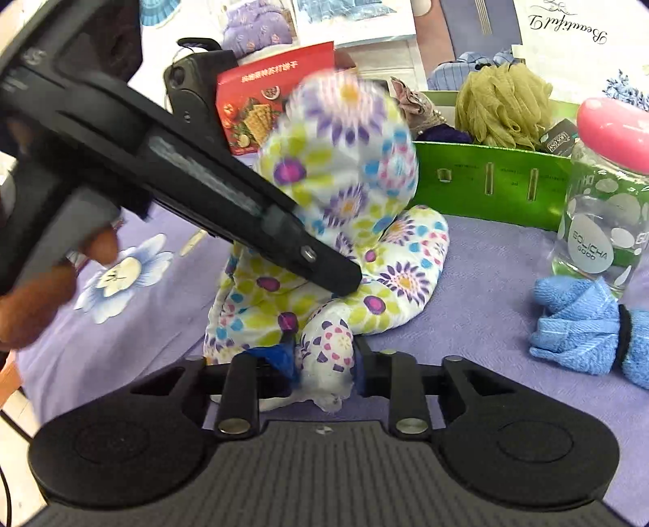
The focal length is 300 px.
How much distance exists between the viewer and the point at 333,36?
0.40m

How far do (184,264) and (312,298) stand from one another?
0.593ft

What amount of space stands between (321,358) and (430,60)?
0.48 meters

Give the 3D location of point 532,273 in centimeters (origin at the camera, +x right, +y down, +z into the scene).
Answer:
(14.3, 0.7, 17.3)

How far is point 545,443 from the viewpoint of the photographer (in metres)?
0.04

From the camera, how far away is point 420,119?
0.895 feet

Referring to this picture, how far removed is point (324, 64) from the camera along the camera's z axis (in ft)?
1.19

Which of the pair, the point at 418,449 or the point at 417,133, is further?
the point at 417,133

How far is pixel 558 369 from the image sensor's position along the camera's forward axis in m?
0.12

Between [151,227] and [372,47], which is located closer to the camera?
[151,227]

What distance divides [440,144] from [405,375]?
7.37 inches

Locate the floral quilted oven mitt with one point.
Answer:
(336, 226)

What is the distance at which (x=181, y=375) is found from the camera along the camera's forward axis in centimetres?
7.7

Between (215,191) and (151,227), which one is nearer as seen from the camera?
(215,191)

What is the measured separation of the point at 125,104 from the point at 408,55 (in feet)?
1.63

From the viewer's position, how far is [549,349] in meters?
0.12

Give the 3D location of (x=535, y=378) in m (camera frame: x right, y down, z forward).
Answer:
(0.107, 0.058, 0.118)

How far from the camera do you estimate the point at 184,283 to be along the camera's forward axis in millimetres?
241
